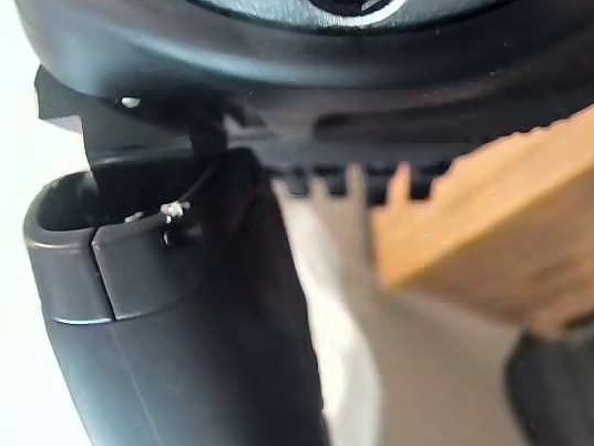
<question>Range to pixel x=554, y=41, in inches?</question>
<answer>approx. 1.9 in</answer>
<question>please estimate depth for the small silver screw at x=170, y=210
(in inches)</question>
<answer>approx. 2.3 in</answer>
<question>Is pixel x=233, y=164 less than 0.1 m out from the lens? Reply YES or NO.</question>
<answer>YES</answer>
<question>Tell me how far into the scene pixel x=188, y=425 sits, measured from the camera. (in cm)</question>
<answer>approx. 6.9 cm</answer>
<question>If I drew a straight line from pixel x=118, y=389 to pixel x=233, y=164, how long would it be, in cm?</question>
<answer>approx. 5.0 cm</answer>
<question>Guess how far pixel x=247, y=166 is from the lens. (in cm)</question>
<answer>approx. 6.8 cm</answer>
